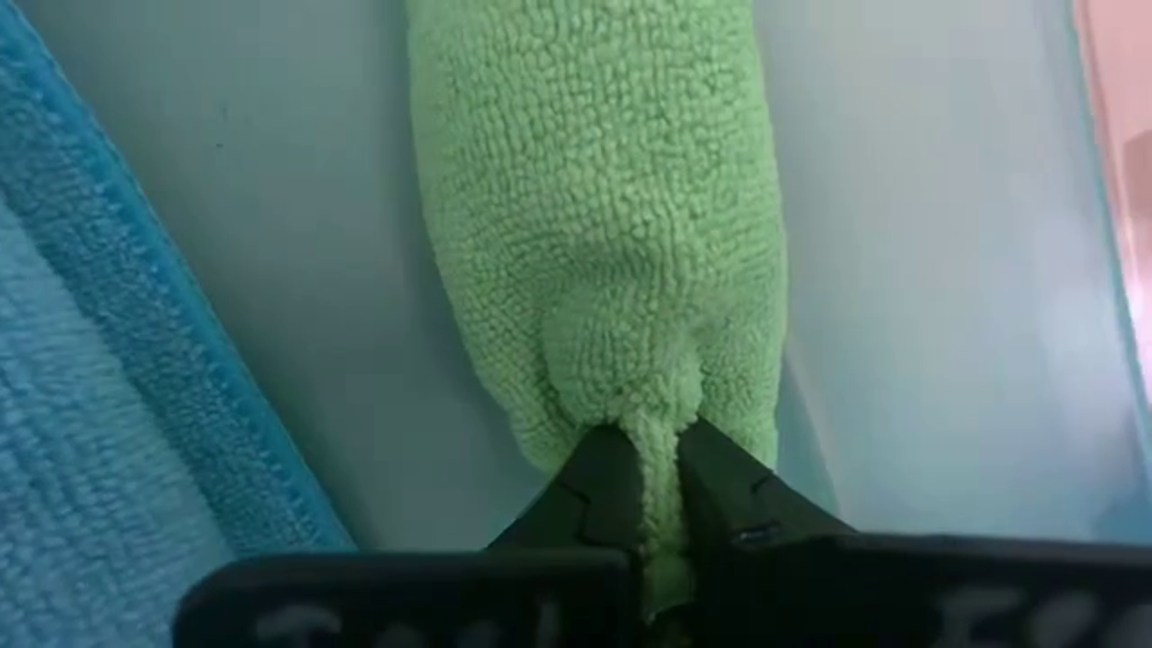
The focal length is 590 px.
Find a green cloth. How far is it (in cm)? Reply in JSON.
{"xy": [598, 162], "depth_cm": 9.6}
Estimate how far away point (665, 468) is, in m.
0.084
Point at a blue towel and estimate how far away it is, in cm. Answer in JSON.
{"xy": [157, 485], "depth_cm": 9.5}
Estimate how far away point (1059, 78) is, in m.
0.153
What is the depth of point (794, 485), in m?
0.144
